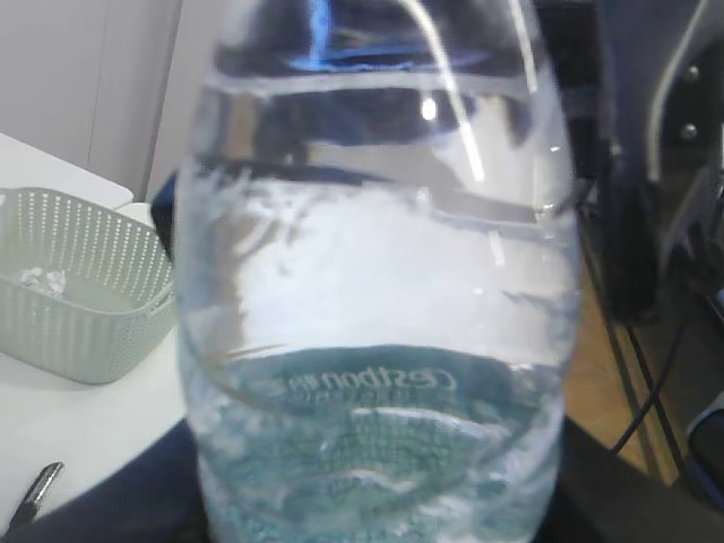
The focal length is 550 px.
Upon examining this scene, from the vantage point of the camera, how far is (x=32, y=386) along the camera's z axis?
47.3 centimetres

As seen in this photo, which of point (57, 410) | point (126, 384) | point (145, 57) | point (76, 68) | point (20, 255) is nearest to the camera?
point (57, 410)

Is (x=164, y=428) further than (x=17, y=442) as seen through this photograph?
Yes

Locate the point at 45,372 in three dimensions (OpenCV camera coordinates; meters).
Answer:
(-0.277, 0.104, 0.490)

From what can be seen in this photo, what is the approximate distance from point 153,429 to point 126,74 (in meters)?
1.396

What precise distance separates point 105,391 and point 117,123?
1.358 meters

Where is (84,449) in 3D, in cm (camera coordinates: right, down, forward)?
(-21.7, 15.3, 43.7)

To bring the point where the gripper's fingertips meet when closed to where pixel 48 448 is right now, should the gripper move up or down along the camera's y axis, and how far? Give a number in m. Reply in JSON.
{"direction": "down", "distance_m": 0.117}

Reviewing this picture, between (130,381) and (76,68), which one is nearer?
(130,381)

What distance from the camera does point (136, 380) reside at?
0.514 metres

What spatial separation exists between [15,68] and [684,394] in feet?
8.483

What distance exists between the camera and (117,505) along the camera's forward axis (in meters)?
0.069

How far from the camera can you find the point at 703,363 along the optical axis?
2.640 metres

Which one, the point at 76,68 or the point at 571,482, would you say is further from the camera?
the point at 76,68

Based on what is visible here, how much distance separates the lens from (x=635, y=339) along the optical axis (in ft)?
8.796

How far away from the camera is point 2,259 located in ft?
1.843

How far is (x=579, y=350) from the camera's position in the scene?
2408 mm

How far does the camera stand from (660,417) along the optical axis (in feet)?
7.079

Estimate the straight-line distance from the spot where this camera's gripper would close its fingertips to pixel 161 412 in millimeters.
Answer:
428

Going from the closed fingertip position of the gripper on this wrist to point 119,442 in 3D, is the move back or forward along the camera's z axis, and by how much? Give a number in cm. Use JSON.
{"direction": "forward", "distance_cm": 33.2}

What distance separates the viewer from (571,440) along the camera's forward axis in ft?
0.277

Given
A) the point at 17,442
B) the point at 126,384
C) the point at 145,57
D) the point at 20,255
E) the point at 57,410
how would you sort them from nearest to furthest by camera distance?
the point at 17,442 → the point at 57,410 → the point at 126,384 → the point at 20,255 → the point at 145,57

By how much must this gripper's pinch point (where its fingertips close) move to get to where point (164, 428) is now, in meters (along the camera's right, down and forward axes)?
(-0.172, 0.118, 0.359)

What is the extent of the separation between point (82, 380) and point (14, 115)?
3.463 ft

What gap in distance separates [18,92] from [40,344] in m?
1.040

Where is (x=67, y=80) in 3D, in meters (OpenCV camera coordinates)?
(-0.732, -0.426, 1.389)

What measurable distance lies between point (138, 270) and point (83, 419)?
17.4 cm
